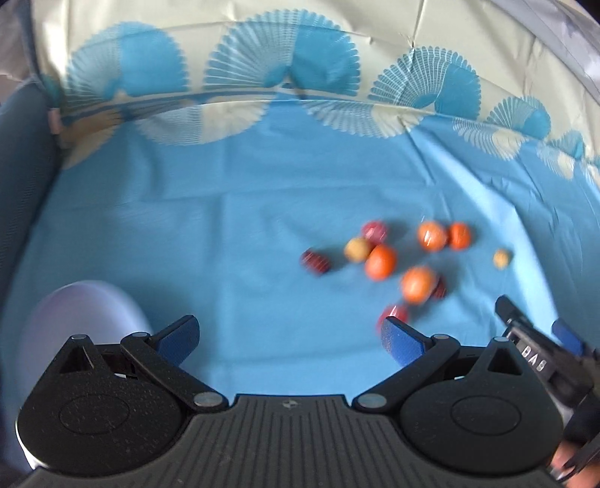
| which farther pixel (x=161, y=92) vs pixel (x=195, y=305) | pixel (x=161, y=92) |
| spatial distance pixel (x=195, y=305) to pixel (x=203, y=93) | 35.7 cm |
| pixel (x=203, y=93) depth estimate | 41.0 cm |
| farther one between pixel (x=474, y=78) and pixel (x=504, y=272) | pixel (x=474, y=78) |
